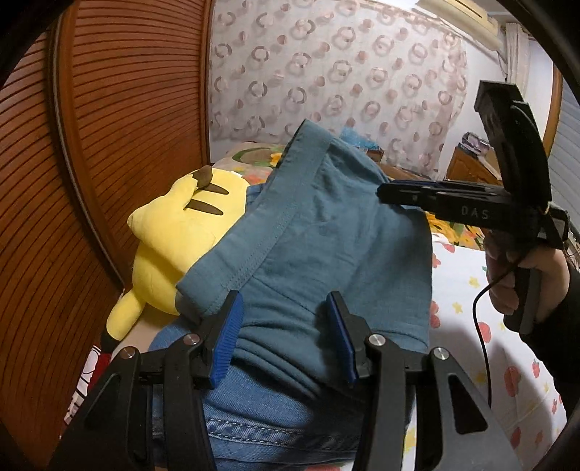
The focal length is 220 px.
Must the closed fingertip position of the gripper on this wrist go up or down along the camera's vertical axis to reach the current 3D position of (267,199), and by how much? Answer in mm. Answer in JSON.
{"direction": "up", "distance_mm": 67}

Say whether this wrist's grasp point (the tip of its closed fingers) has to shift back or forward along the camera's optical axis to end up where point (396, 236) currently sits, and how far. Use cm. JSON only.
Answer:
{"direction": "forward", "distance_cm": 2.5}

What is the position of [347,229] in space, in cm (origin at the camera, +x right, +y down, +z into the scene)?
(4.6, -1.0, 15.8)

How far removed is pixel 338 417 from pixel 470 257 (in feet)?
1.259

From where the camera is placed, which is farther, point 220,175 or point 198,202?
point 220,175

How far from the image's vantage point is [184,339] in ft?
0.241

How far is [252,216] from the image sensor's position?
0.493 feet

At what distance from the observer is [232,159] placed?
100.8 cm

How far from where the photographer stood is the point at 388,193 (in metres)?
0.183

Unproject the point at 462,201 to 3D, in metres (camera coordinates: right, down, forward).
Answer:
(0.116, -0.027, 0.111)

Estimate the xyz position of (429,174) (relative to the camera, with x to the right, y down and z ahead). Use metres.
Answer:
(1.375, -0.661, 1.744)

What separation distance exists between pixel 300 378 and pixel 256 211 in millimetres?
110

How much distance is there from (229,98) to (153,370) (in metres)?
1.996

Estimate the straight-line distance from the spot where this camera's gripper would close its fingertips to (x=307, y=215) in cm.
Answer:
6.5

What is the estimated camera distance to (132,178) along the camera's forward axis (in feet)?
1.690

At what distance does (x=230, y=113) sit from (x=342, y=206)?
6.243ft

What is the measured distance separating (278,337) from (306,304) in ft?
0.078

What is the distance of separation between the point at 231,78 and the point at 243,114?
34.3 cm

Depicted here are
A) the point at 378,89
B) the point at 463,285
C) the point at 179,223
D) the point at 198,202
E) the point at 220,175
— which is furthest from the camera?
the point at 378,89

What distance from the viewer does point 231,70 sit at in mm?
1377

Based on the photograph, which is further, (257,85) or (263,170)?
(257,85)

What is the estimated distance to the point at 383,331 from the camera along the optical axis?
10.3 centimetres

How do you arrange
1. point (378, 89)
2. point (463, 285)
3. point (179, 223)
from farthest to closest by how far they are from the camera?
point (378, 89) > point (179, 223) > point (463, 285)

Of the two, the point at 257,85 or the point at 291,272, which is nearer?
the point at 291,272

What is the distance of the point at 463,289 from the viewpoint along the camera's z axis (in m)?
0.245

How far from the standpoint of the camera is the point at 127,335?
35.5 centimetres

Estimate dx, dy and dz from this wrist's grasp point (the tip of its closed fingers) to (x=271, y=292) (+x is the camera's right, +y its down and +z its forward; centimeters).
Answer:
(-0.7, -0.9, -1.3)
